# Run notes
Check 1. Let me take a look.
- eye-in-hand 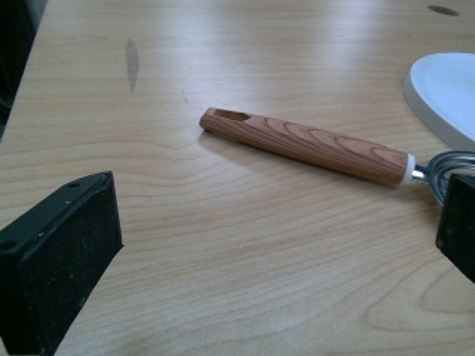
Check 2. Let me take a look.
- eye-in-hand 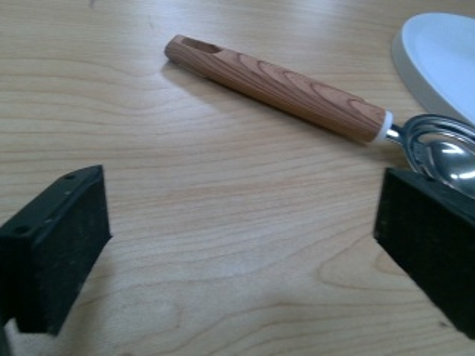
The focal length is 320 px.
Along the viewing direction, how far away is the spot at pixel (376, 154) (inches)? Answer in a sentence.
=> That's 7.0 in.
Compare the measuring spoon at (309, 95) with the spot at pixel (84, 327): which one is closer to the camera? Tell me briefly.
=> Closer: the spot at pixel (84, 327)
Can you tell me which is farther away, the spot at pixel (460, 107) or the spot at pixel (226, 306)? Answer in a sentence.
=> The more distant is the spot at pixel (460, 107).
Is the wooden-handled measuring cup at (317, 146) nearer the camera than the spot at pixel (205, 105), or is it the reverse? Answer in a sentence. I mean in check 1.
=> The closer one is the wooden-handled measuring cup at (317, 146).
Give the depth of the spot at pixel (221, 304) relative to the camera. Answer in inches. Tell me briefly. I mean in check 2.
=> Depth: 4.2 in.
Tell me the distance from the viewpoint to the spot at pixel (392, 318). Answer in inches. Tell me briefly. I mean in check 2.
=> Depth: 4.8 in.
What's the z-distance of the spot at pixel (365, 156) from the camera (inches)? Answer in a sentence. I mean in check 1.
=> I'd say 6.6 in.
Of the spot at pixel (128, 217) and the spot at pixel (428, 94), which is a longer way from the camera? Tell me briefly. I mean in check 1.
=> The spot at pixel (428, 94), I'd say.
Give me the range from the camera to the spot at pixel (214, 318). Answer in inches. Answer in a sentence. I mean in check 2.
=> The spot at pixel (214, 318) sits about 4.1 in away.
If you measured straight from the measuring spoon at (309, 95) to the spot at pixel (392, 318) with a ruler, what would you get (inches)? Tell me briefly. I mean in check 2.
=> About 4.0 in apart.
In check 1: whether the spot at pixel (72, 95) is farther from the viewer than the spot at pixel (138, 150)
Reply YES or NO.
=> YES.
